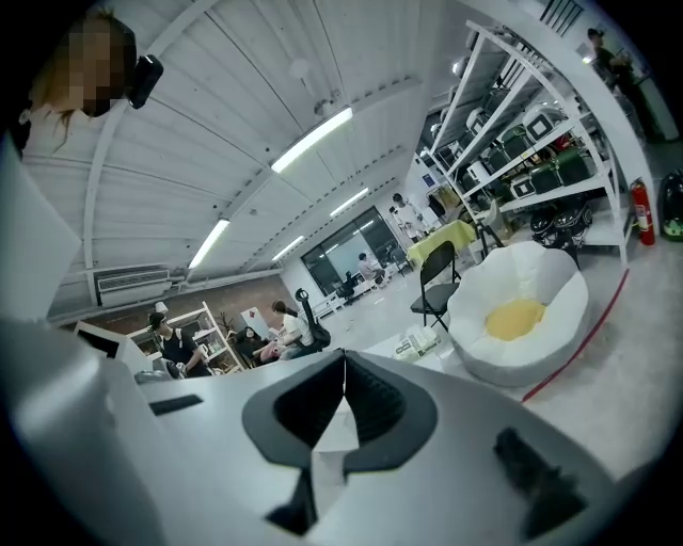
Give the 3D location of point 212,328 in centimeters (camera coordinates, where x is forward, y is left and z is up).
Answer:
(253.4, 255.9, -104.6)

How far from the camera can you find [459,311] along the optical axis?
936 mm

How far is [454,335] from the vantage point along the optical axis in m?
0.851

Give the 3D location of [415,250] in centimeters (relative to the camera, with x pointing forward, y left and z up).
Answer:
(233.1, -106.4, 37.7)

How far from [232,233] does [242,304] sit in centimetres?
220.7

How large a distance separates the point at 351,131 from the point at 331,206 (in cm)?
213.5

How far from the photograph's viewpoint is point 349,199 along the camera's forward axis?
13.064ft

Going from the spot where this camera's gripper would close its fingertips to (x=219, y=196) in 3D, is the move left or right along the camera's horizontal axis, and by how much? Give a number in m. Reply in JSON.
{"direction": "left", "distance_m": 1.837}

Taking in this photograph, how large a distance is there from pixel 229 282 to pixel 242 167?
3.221m

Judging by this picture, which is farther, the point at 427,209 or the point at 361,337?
the point at 427,209

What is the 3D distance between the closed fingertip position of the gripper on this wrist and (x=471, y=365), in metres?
1.099

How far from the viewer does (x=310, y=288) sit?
5077mm

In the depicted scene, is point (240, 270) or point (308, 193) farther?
point (240, 270)

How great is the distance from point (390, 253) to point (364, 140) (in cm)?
318.9

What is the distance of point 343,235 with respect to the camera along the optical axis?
16.281 feet

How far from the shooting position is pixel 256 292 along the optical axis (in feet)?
15.631

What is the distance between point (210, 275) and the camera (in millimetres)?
3675

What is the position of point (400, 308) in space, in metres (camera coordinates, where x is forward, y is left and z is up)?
(2.674, -0.949, -0.582)

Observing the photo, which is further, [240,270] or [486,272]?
[240,270]

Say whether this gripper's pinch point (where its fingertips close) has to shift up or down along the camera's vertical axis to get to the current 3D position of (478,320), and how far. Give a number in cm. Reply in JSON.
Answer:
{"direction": "down", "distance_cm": 23.5}

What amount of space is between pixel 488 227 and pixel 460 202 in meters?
4.404

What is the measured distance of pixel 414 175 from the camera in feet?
16.201

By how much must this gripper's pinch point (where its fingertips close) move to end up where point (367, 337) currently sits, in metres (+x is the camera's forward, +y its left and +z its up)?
(2.299, -0.350, -0.918)

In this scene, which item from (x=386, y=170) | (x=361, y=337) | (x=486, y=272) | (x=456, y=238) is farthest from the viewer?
(x=386, y=170)

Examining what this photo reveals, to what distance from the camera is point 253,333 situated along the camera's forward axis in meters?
2.713

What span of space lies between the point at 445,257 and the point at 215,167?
2644mm

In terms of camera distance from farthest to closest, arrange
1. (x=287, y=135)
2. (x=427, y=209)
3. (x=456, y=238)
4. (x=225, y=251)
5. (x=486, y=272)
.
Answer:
(x=427, y=209) → (x=225, y=251) → (x=456, y=238) → (x=287, y=135) → (x=486, y=272)
